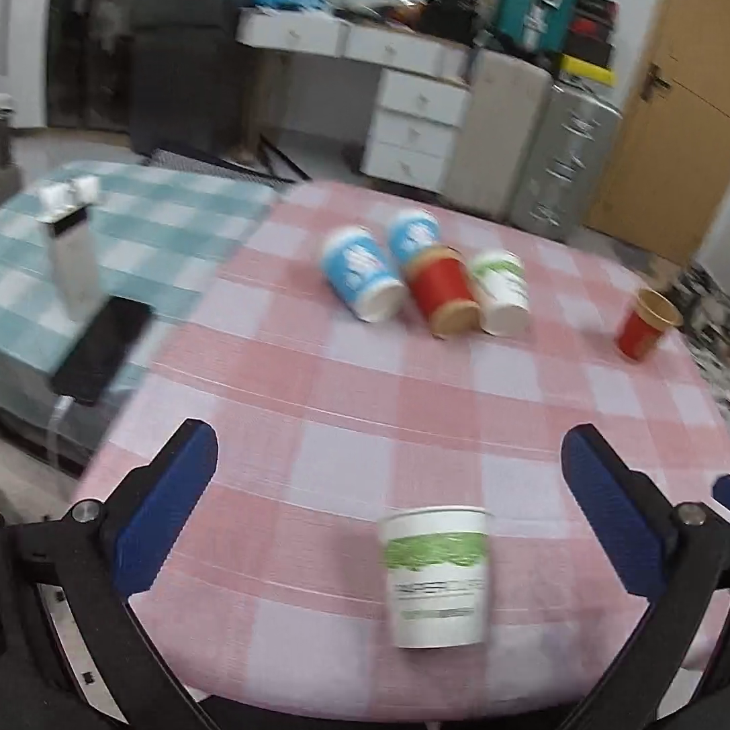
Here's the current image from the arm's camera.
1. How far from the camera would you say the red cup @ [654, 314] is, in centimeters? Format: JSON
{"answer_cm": 44.7}
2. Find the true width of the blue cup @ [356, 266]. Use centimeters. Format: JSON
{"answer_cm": 6.3}
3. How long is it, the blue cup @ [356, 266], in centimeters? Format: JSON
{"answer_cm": 11.1}
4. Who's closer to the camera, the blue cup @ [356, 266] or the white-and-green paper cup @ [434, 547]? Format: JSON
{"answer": "white-and-green paper cup"}
